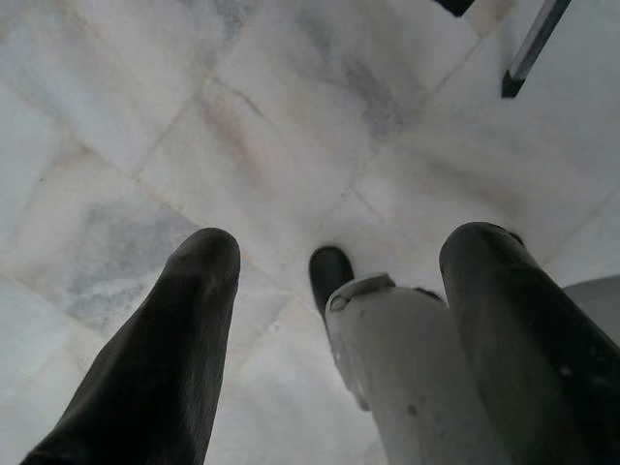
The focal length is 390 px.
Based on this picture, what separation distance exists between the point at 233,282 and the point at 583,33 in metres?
0.700

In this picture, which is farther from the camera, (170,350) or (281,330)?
(281,330)

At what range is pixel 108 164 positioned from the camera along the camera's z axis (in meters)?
0.586

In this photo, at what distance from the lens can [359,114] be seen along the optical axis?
581mm

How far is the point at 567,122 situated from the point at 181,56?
589 millimetres

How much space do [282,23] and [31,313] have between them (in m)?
0.593

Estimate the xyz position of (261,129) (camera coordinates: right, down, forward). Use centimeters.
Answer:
(-7.5, -15.8, 58.1)

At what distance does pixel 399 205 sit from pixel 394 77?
0.192m

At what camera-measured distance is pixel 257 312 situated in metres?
0.611

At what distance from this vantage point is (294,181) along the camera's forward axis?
590mm

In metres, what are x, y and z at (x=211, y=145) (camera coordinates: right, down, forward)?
(-0.150, -0.134, 0.582)

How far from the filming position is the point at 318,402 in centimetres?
63.1

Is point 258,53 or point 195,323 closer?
point 195,323

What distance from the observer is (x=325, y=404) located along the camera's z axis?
0.631 metres

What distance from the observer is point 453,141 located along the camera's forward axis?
58.9 centimetres

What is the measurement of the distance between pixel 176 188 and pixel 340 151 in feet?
0.835

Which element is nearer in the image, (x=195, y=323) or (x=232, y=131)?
(x=195, y=323)

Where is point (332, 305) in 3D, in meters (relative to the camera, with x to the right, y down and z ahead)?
(0.018, 0.061, 0.334)

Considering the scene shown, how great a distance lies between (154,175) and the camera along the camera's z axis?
58.7 cm

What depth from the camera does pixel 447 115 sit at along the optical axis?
22.99 inches

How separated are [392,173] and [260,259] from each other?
0.242 m
